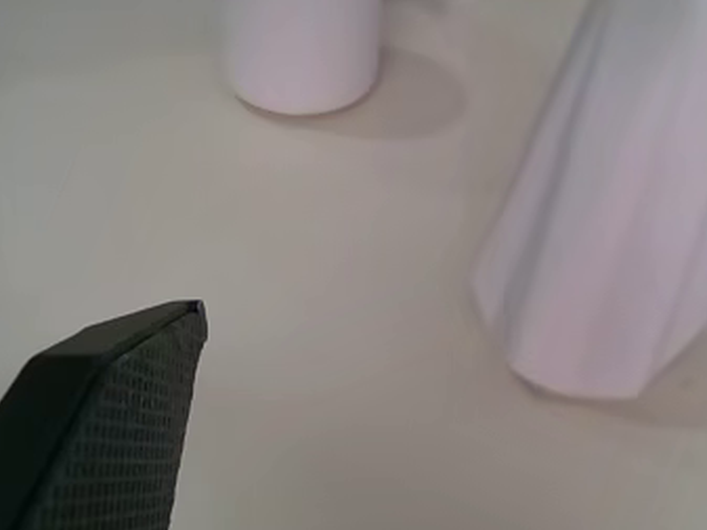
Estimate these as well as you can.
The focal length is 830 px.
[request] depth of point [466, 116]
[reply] 37.8cm
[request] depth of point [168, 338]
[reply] 9.3cm
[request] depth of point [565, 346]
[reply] 26.3cm
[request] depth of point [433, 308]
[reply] 30.0cm
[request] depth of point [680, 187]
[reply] 22.1cm
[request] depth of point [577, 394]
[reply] 27.4cm
